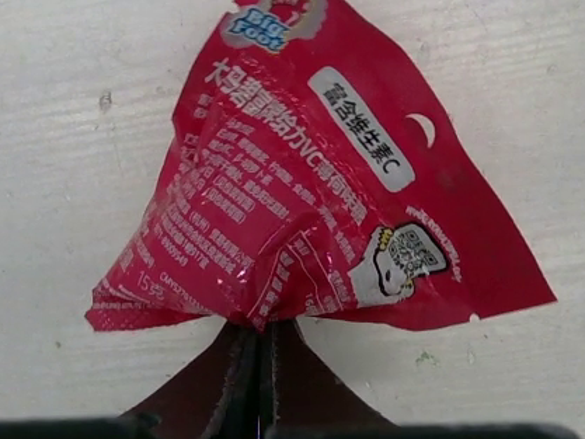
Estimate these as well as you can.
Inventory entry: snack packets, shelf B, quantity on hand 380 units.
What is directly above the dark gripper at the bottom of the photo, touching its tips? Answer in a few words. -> A crumpled red candy packet.
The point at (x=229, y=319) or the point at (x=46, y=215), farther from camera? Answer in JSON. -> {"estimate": "point at (x=46, y=215)"}
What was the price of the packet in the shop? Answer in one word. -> Unknown
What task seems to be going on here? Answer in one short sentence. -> A gripper seems to be picking up or holding a small packet by its edge.
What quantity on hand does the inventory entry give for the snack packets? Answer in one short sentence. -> The entry gives a quantity on hand of 380 units.
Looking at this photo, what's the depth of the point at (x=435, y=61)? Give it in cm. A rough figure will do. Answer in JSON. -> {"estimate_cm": 14}
